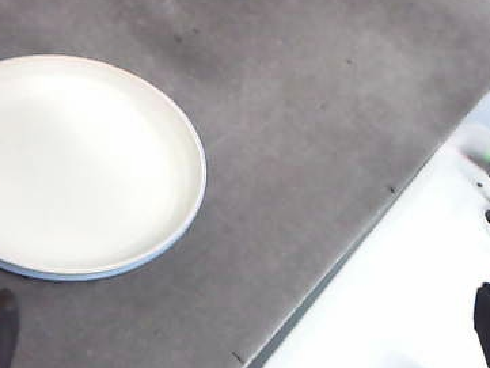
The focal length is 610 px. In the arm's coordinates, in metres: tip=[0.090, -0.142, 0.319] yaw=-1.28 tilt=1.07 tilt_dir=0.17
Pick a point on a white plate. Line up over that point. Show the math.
White plate: pixel (59, 163)
Going straight down, the gripper lands: below the picture
Error right in the picture ≈ -0.090 m
Error up in the picture ≈ 0.251 m
Picture right, in the arm's axes = (cos(yaw), sin(yaw)) = (cos(-1.28), sin(-1.28)) = (0.287, -0.958)
Picture up, in the arm's axes = (-sin(yaw), cos(yaw)) = (0.958, 0.287)
Move = error right × picture right + error up × picture up = -0.090 × (0.287, -0.958) + 0.251 × (0.958, 0.287) = (0.215, 0.158) m
Target = tip + move = (0.090, -0.142) + (0.215, 0.158) = (0.305, 0.016) m
Distance to move = √(0.215² + 0.158²) = 0.267 m
Already lined up (within 0.02 m)? 0.267 ≥ 0.02, so no
